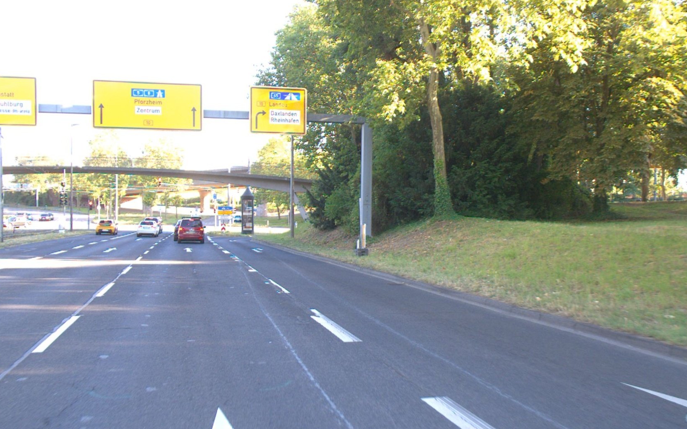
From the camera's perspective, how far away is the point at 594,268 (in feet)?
47.8

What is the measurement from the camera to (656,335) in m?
8.38

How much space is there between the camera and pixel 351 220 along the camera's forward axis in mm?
37055

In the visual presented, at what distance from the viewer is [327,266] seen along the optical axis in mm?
23869

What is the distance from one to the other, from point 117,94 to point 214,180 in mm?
42850

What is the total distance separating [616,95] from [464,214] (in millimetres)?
8662

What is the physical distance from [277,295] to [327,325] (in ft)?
14.0

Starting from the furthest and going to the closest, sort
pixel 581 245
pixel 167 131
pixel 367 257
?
pixel 167 131, pixel 367 257, pixel 581 245

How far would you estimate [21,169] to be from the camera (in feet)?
233

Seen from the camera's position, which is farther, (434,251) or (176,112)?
(176,112)

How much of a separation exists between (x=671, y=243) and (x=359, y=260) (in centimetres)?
1064

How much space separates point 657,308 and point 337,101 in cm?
4272

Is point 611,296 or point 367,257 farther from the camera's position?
point 367,257

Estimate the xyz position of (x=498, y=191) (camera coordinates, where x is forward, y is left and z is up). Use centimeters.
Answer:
(3074, -714, 100)

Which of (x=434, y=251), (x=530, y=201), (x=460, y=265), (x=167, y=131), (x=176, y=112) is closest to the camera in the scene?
(x=460, y=265)

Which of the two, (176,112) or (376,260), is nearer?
(376,260)

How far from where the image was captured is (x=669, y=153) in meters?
28.4

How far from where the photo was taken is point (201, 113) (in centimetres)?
2938

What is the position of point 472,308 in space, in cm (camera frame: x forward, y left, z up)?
(1207, -233, -162)

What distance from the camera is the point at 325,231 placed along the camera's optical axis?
45697 mm

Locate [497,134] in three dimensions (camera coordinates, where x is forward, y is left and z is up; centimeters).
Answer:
(3220, -744, 367)

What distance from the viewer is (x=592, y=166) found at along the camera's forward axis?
87.5 ft

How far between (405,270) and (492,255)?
2.55 m
